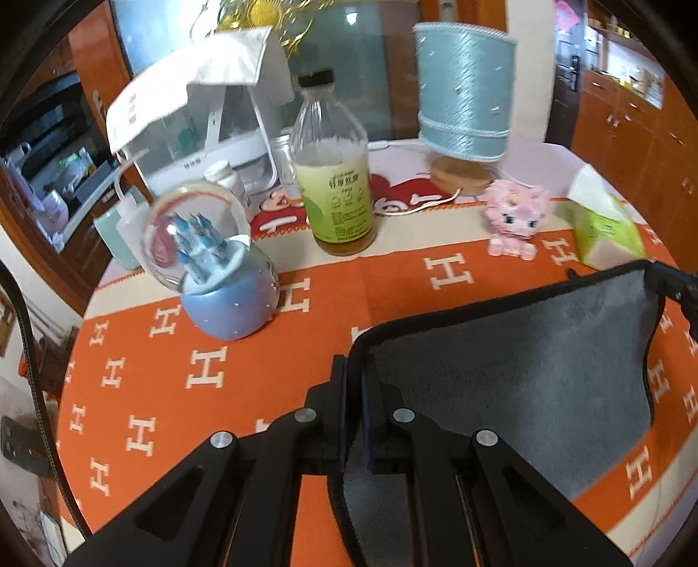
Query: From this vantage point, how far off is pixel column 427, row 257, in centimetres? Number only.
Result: 29
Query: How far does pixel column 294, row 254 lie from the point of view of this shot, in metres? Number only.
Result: 0.32
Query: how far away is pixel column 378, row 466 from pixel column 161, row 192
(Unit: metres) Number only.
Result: 0.50
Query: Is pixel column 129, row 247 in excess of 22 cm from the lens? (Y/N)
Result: Y
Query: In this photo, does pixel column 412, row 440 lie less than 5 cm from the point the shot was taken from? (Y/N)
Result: N
